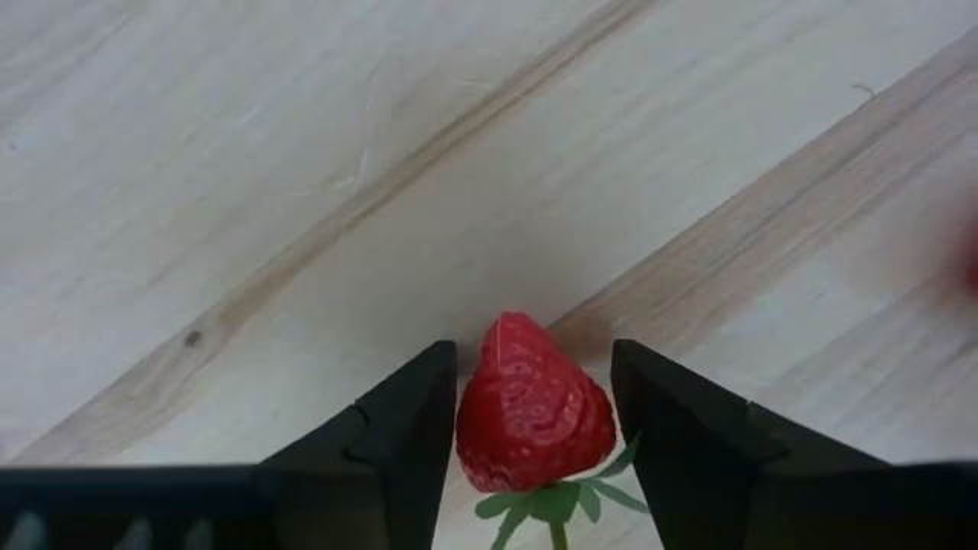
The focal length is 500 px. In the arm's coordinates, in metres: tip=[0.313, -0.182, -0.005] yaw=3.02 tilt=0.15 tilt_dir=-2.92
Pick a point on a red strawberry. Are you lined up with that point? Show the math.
Red strawberry: pixel (535, 428)
Where the gripper would land: (538, 365)
Offset right in the picture ≈ -0.006 m
Offset up in the picture ≈ -0.002 m
Picture right, in the arm's axes = (cos(yaw), sin(yaw)) = (cos(3.02), sin(3.02)) = (-0.993, 0.121)
Picture up, in the arm's axes = (-sin(yaw), cos(yaw)) = (-0.121, -0.993)
Move = offset right × picture right + offset up × picture up = -0.006 × (-0.993, 0.121) + (-0.002) × (-0.121, -0.993) = (0.006, 0.001) m
Target = tip + move = (0.313, -0.182) + (0.006, 0.001) = (0.319, -0.181) m
Length of the move = √(0.006² + 0.001²) = 0.006 m
Lined up (within 0.02 m)? 0.006 < 0.02, so yes
